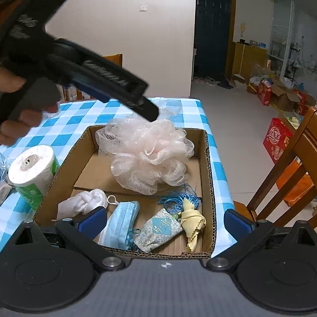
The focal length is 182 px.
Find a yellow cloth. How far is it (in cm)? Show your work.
Location: (193, 219)
Endpoints: (181, 226), (206, 220)
Apparent span = sqrt((206 - 181)**2 + (226 - 220)**2) = 26 px
Real span ~ 3.7 cm
Distance from the camera = focal length * real span / apparent span = 182 * 3.7 / 26 = 25.9 cm
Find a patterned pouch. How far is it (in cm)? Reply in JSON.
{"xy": [157, 229], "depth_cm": 25.0}
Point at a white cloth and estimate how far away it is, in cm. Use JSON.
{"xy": [84, 202], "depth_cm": 27.0}
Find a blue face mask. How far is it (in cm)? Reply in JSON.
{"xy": [121, 224], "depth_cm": 24.1}
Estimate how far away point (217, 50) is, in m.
3.111
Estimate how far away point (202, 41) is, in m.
2.993
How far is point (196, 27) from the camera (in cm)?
280.9
